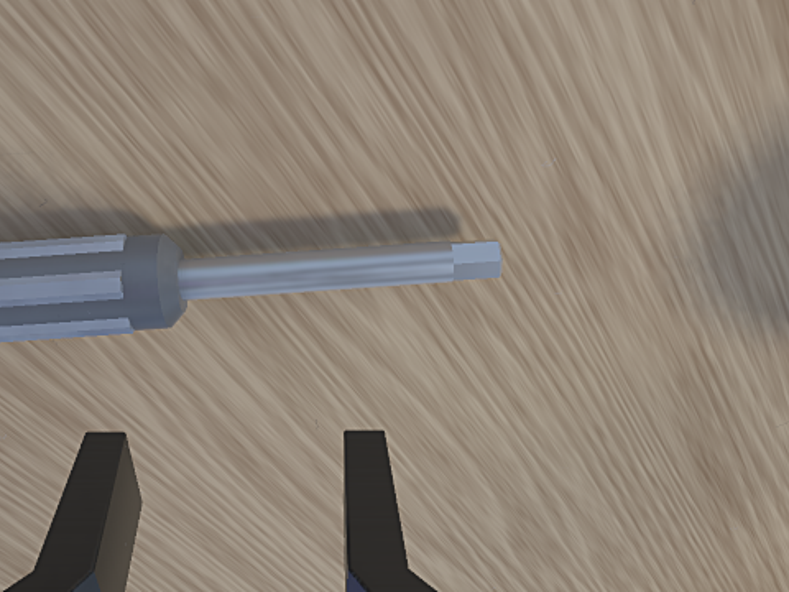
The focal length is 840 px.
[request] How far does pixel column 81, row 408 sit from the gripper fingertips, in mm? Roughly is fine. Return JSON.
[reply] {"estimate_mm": 81}
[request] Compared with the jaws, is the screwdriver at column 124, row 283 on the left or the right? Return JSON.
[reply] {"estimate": "left"}
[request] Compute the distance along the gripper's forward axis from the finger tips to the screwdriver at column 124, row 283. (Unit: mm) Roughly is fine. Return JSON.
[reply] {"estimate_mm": 34}
